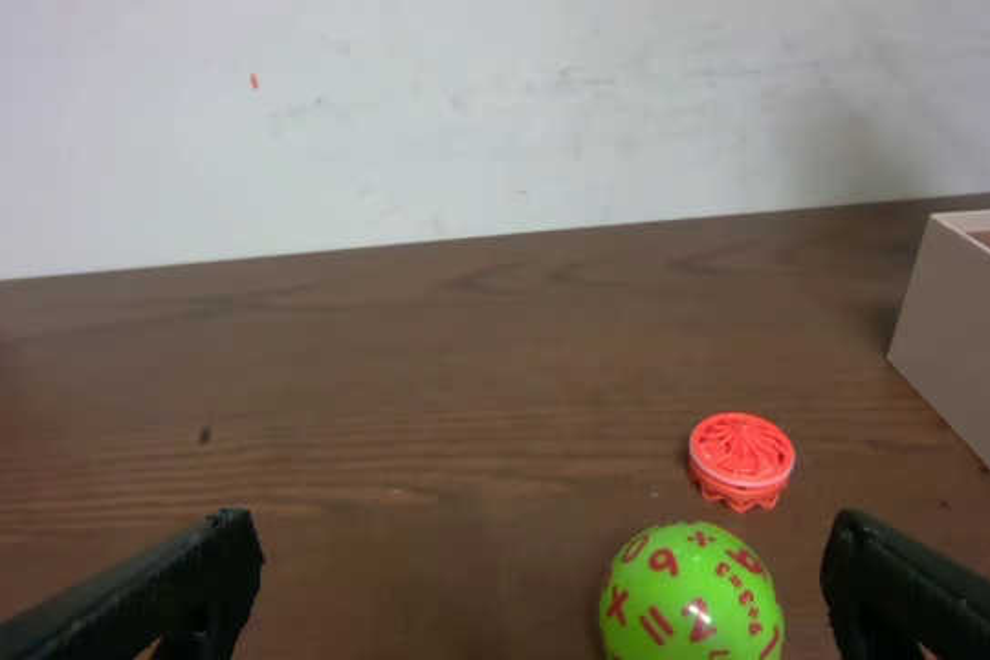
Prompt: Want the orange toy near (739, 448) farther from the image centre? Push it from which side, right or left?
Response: Left

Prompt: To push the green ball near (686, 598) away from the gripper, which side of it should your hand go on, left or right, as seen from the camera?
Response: Left

